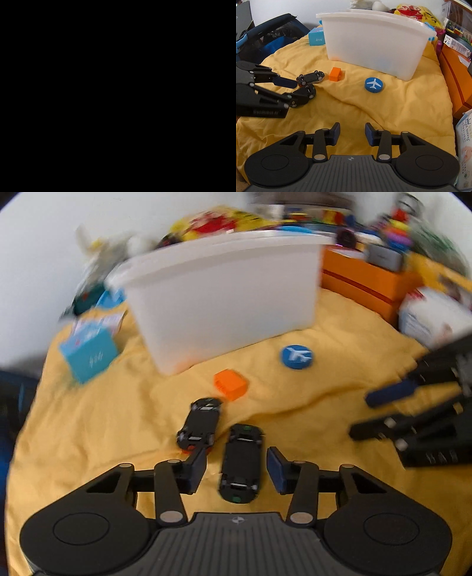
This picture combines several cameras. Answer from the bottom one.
Query: So how far is the orange brick at <230, 384> from the blue carton at <87, 352>?
Result: 214 mm
Query: Please estimate how far the point at <321, 291> lies from the point at <345, 481>.
Result: 403 mm
Query: Determine the distance from the orange box at <366, 277> to the white bin at <224, 304>.
Result: 275 mm
Query: Checking: how far is the point at <381, 252> from the point at <235, 291>?
Result: 270 mm
Query: For this image, determine the depth of the white bin at <224, 304>.
Result: 219 mm
